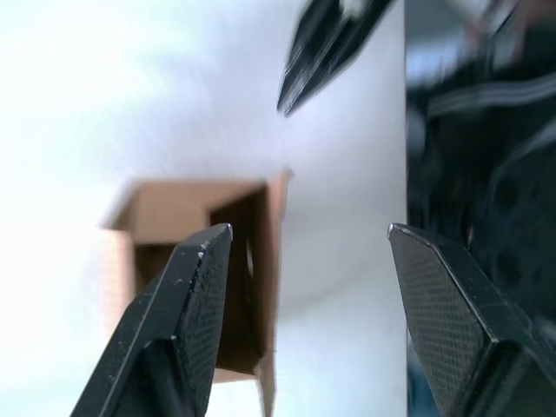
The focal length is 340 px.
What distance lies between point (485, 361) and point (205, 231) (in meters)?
0.067

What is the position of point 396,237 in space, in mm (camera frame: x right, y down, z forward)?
(35, 9, 101)

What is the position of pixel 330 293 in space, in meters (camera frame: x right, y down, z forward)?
(0.037, 0.061, 0.241)

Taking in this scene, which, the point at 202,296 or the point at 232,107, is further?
the point at 232,107

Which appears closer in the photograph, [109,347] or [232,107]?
[109,347]

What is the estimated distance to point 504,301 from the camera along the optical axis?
6.1cm

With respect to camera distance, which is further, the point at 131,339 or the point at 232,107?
the point at 232,107

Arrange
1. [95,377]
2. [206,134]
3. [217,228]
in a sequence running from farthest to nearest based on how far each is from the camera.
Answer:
1. [206,134]
2. [217,228]
3. [95,377]

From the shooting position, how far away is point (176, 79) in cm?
23.3

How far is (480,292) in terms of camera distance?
63 mm

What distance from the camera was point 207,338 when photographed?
0.073 metres

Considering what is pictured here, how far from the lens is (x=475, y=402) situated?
0.062 metres

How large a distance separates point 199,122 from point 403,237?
174 mm

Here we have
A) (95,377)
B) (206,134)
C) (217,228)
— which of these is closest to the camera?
(95,377)

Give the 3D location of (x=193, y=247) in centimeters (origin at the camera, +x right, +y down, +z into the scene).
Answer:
(-1.9, 0.9, 7.5)

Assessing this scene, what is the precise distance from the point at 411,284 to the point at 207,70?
20.4 centimetres

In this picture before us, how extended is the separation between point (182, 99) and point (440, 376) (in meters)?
0.217

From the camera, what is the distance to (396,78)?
27.7cm

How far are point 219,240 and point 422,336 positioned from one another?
0.180 ft

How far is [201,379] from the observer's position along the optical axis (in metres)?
0.071

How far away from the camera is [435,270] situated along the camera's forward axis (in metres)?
0.073

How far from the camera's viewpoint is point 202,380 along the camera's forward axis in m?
0.071
